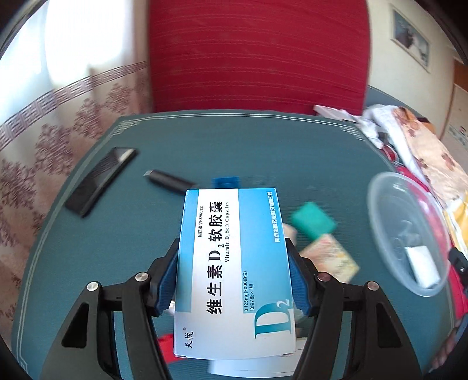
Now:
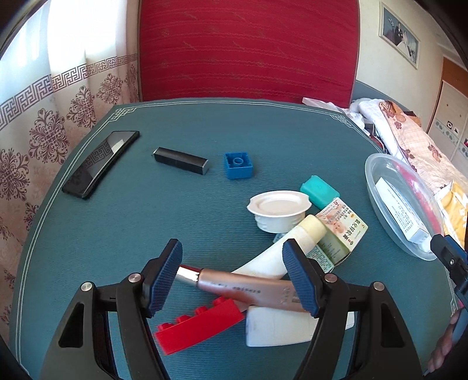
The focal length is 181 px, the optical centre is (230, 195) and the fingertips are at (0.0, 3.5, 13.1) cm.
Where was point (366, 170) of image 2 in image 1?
[369, 191]
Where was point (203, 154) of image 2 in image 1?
[198, 175]
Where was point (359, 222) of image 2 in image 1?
[347, 263]
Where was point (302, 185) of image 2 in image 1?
[294, 213]
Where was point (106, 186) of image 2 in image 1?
[103, 203]
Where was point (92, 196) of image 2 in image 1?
[91, 213]
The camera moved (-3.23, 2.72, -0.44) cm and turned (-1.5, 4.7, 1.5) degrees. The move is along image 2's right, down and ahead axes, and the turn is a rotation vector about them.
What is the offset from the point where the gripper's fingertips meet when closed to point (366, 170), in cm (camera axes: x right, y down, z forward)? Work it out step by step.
Same point in image 1: (369, 191)
Lens distortion: too large to triangulate
Depth by eye ≈ 22.2 cm
Right of the camera ≈ 21.3 cm
Down from the camera ≈ -3.9 cm
From the fingertips = (right, down, depth) − fingertips = (21.3, -3.9, 22.2) − (0.0, 3.5, 13.1) = (21.3, -7.4, 9.1) cm
Would the fingertips close on that exact spot? no
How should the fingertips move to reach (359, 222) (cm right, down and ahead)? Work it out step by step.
Same point in image 1: (347, 263)
Lens distortion: too large to triangulate
Depth by eye ≈ 14.6 cm
Right of the camera ≈ 12.9 cm
Down from the camera ≈ 2.7 cm
From the fingertips = (right, down, depth) − fingertips = (12.9, 2.7, 14.6) − (0.0, 3.5, 13.1) = (12.9, -0.8, 1.5) cm
Would the fingertips close on that exact spot? no
